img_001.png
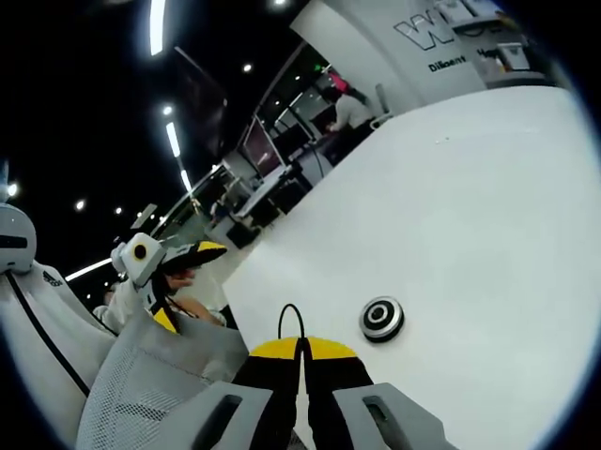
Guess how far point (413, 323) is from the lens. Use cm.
14.8 cm
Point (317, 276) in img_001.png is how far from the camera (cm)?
30.4 cm
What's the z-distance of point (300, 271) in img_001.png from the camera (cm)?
34.2 cm
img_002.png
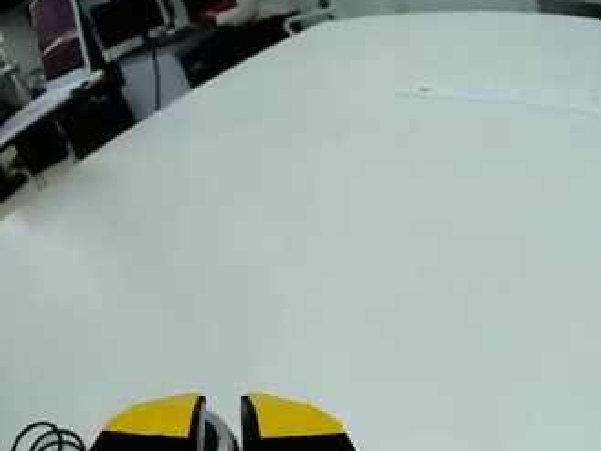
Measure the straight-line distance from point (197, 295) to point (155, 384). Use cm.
7.3 cm
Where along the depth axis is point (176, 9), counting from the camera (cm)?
358.6 cm
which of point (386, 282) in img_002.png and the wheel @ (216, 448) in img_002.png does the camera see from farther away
Point (386, 282) in img_002.png
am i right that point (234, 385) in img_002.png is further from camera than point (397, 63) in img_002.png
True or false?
False
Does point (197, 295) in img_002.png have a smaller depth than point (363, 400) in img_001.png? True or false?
False
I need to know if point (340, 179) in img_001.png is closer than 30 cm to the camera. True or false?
False
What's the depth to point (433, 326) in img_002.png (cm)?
19.6 cm
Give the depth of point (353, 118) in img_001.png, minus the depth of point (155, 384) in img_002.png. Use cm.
160.6 cm
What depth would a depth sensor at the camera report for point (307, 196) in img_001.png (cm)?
68.0 cm
